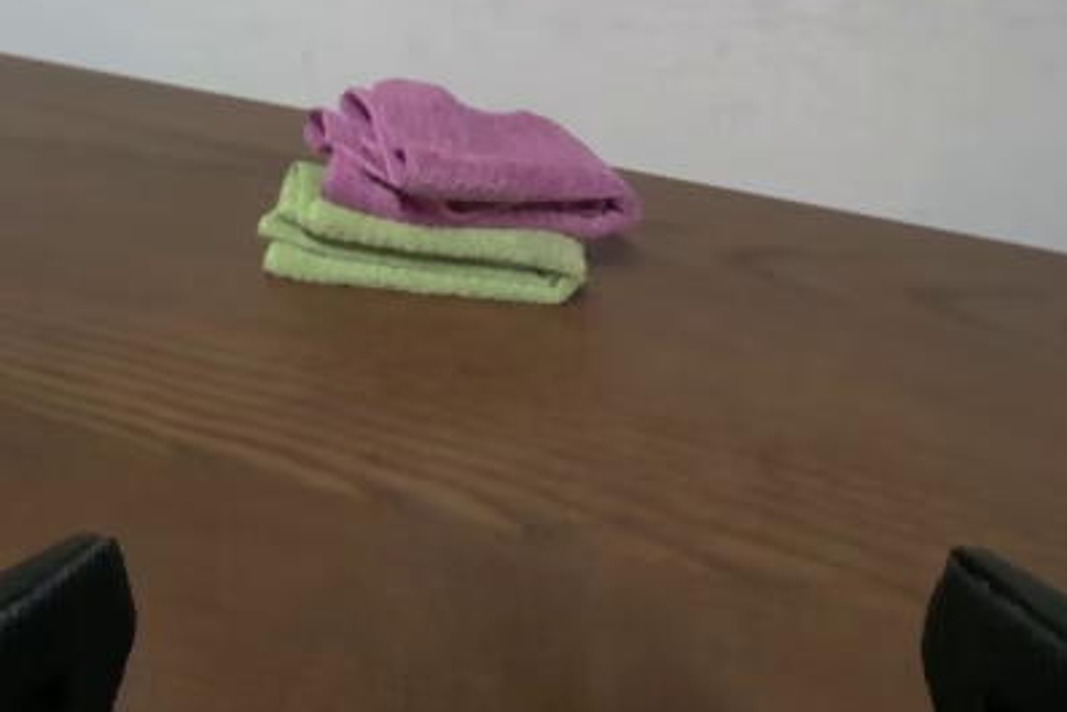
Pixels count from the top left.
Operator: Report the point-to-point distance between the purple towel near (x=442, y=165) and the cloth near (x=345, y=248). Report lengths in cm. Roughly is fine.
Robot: 7 centimeters.
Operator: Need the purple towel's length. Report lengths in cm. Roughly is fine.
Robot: 17 centimeters.
